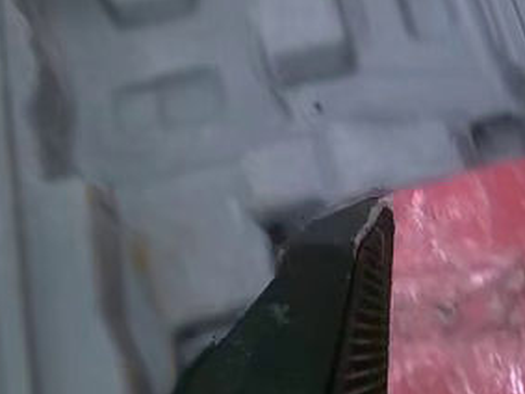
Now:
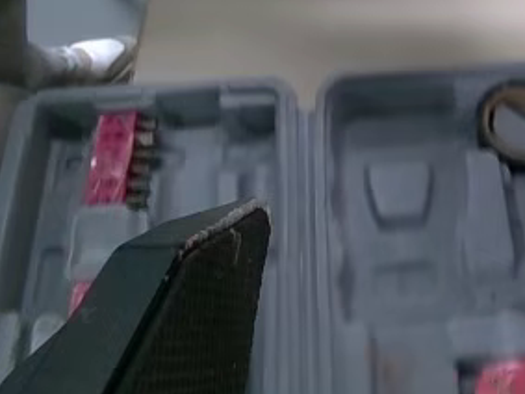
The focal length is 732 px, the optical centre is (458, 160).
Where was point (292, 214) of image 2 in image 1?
out of view
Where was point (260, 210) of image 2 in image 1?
on the gripper
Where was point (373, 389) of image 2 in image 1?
[110, 289]
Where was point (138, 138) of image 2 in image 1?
out of view
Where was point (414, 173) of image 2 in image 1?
out of view
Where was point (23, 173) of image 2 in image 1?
out of view
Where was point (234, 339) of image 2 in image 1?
on the gripper
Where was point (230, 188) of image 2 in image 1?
out of view
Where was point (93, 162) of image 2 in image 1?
out of view
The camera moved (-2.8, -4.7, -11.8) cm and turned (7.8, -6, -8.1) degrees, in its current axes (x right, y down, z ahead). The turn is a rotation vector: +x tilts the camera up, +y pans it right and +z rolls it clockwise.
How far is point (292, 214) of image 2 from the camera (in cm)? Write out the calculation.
In image 1: out of view, so can't triangulate
Estimated depth ≈ 29.3 cm
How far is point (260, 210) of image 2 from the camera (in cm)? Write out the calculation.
In image 1: it moves with the camera, so can't triangulate
Estimated depth ≈ 10.1 cm
